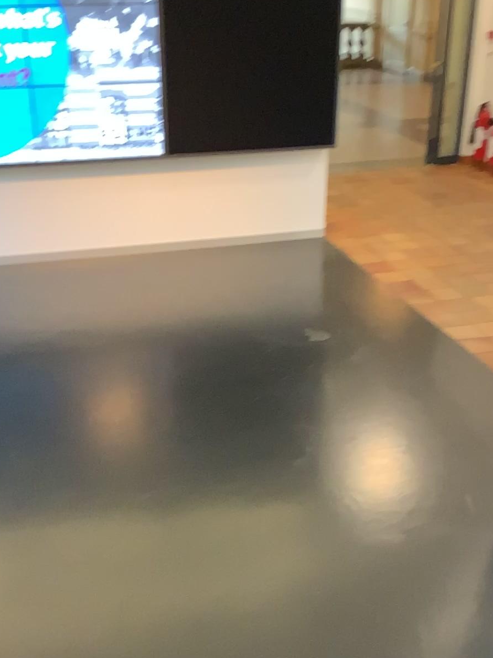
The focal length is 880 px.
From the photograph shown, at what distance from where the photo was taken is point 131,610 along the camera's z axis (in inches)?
141

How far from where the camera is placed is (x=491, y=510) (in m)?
4.24

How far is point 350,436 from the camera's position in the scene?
4.89 m

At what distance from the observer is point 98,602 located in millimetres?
3620

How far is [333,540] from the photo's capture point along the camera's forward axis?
4042mm

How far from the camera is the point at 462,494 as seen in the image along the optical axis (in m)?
4.37

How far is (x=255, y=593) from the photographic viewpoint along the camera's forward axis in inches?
145

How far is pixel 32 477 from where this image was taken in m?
4.51

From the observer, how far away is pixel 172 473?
456cm
